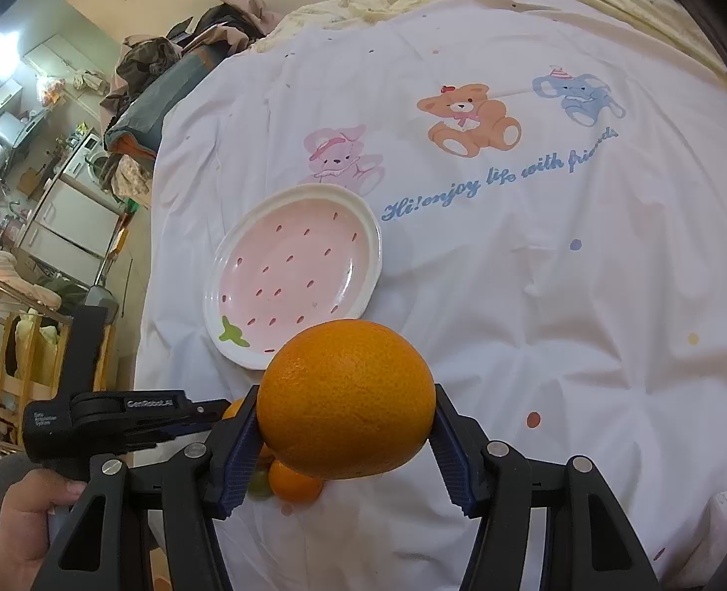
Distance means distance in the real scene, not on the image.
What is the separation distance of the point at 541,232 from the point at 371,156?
0.21 meters

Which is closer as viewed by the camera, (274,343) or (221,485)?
(221,485)

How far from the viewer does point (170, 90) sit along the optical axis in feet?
1.58

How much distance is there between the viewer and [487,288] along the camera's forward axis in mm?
217

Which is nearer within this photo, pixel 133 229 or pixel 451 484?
pixel 451 484

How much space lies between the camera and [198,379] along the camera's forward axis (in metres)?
0.28

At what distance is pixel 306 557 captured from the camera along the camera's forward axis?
16.4cm

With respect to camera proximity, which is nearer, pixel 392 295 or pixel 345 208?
pixel 392 295

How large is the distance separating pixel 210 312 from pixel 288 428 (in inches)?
9.91

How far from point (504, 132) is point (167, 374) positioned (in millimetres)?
453

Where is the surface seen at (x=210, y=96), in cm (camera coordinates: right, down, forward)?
(-32.5, -44.2, 50.2)

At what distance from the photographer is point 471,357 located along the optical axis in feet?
0.66

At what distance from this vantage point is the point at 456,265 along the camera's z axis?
233 mm

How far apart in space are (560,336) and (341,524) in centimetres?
20.7

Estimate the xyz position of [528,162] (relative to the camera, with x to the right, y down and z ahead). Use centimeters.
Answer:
(16.0, -13.0, 24.4)

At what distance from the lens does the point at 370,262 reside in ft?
0.85

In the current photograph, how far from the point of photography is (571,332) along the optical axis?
180 mm

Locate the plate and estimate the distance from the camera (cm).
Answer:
[294,269], 30.8 cm
